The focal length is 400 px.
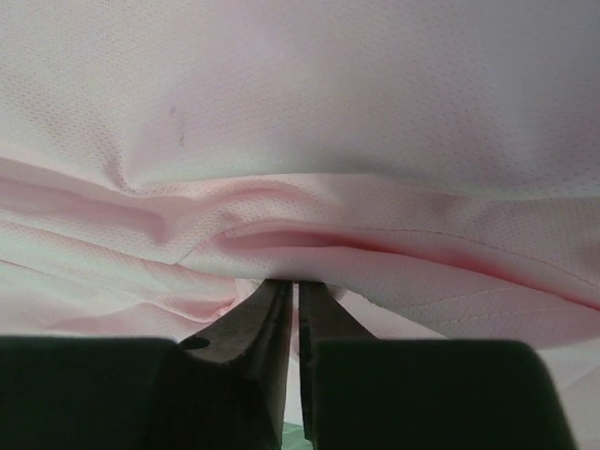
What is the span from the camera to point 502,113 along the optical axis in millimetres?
84

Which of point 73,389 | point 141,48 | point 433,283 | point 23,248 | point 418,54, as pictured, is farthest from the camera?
point 23,248

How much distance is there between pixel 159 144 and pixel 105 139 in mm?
20

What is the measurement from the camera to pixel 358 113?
0.091m

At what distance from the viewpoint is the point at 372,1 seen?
81 millimetres

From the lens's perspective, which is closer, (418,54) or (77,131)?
(418,54)

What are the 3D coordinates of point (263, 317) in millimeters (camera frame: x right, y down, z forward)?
(-8, 21, 91)

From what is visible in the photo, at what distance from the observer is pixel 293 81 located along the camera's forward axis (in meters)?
0.092

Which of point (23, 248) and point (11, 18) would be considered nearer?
point (11, 18)

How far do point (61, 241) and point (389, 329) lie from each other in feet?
0.414

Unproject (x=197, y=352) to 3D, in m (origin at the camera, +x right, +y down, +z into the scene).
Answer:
(-0.017, 0.022, 0.068)

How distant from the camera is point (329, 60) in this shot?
0.290 feet

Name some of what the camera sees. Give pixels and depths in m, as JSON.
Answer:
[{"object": "pink t-shirt", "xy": [313, 110], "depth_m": 0.093}]

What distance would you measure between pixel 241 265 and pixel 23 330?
13.8 centimetres

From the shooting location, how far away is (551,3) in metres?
0.083

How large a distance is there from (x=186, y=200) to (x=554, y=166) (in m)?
0.104

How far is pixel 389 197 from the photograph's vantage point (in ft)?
0.403

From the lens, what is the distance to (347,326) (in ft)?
0.278
